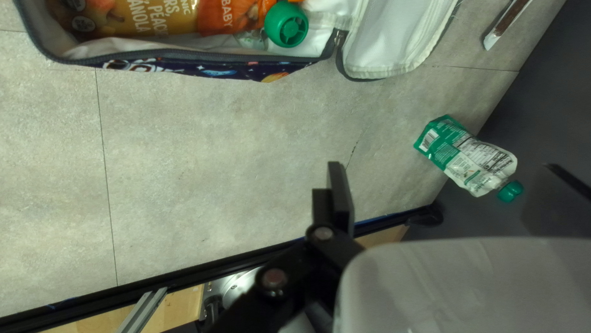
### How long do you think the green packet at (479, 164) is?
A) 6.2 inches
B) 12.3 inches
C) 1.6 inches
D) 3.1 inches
A) 6.2 inches

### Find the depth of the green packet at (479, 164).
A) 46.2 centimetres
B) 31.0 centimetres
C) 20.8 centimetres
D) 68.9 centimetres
A) 46.2 centimetres

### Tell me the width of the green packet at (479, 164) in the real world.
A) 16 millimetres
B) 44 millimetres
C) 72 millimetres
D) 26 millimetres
C) 72 millimetres

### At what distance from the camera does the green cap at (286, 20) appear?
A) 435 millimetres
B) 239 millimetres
B) 239 millimetres

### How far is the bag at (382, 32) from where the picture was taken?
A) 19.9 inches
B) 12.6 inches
B) 12.6 inches

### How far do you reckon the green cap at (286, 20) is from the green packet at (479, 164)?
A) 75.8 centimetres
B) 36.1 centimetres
B) 36.1 centimetres

